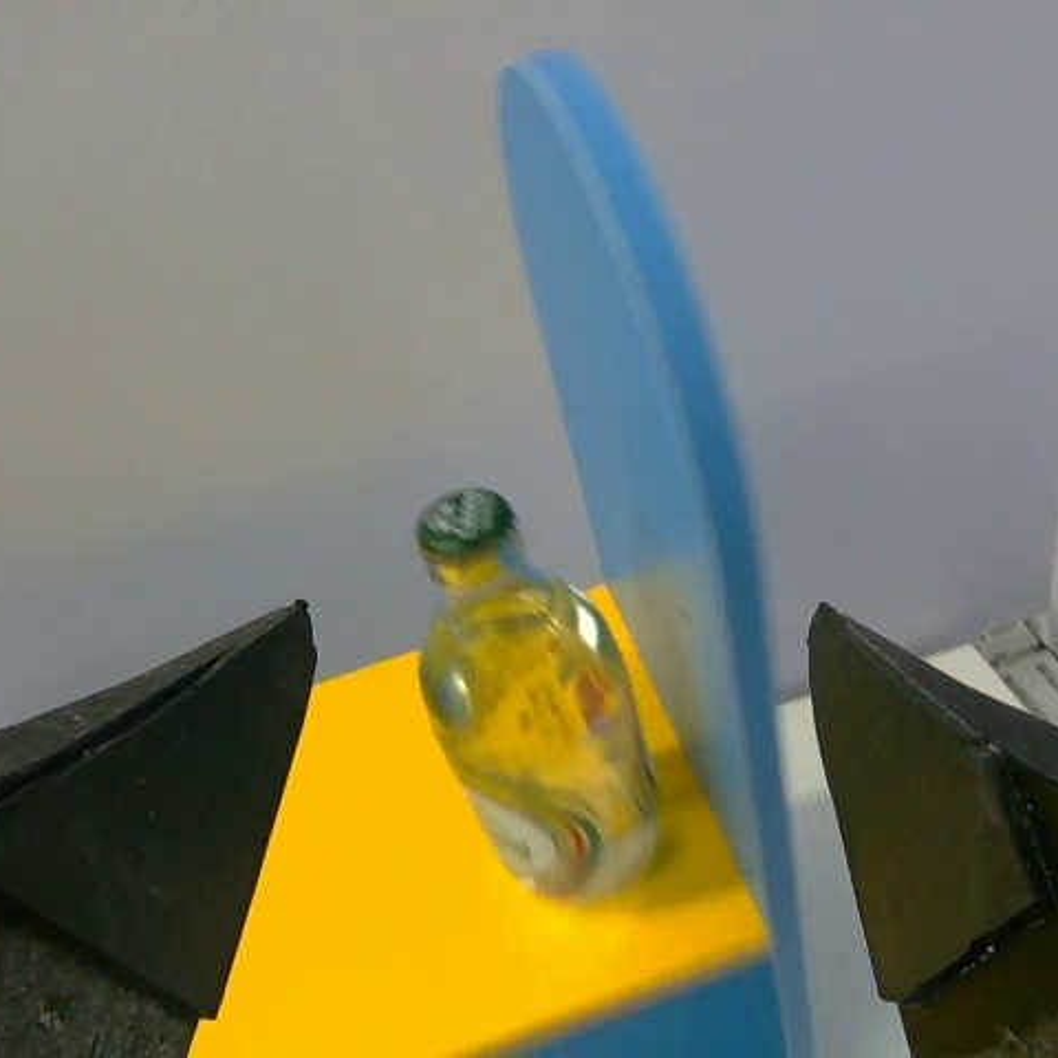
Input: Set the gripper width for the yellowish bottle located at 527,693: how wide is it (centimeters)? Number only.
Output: 6.0
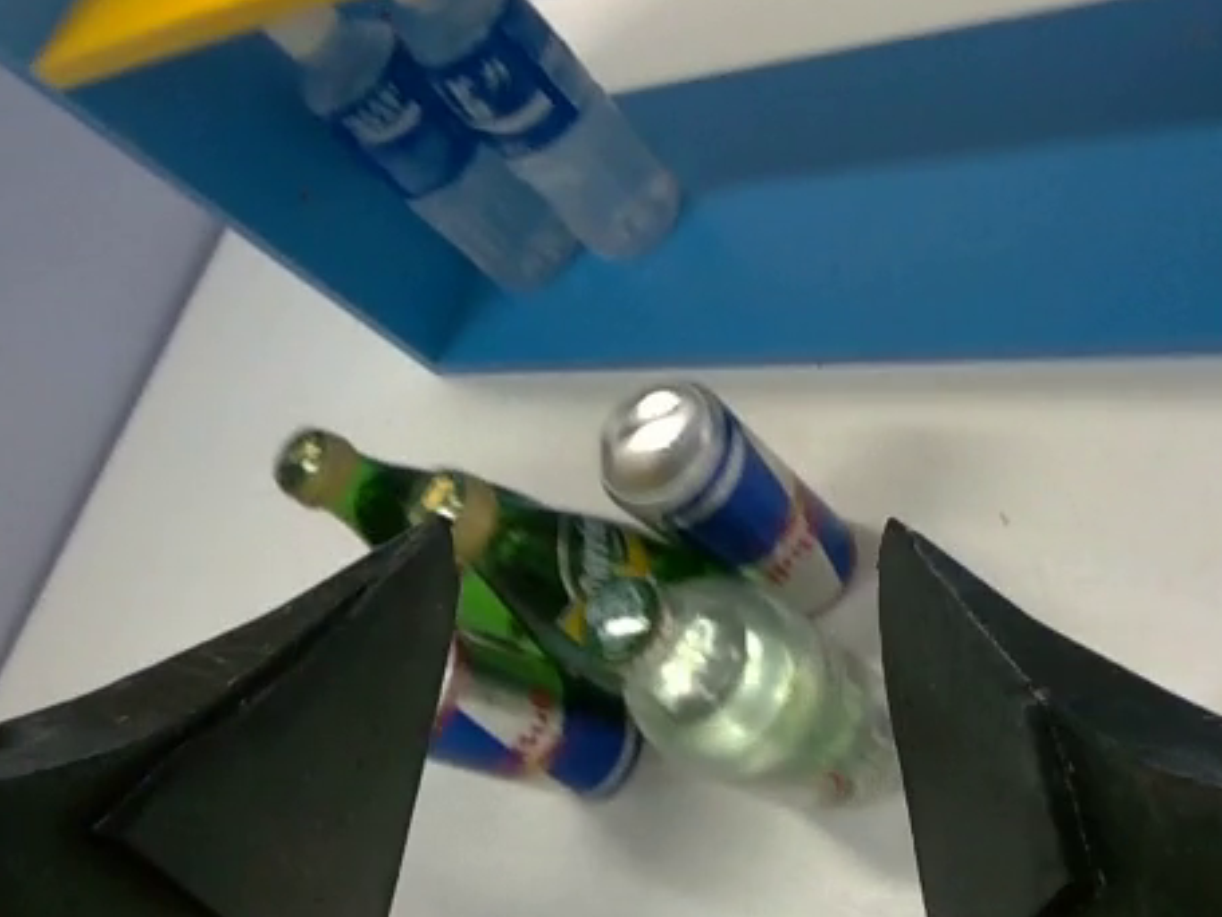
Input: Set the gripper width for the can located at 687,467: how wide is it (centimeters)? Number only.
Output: 4.3
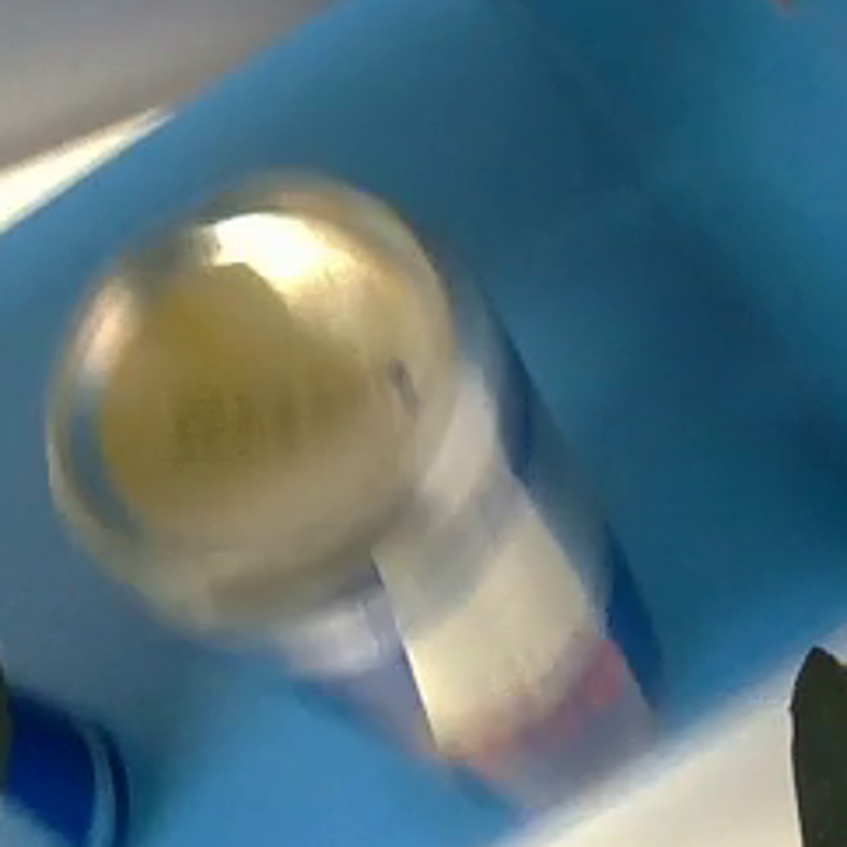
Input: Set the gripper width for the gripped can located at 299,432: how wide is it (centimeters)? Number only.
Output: 4.8
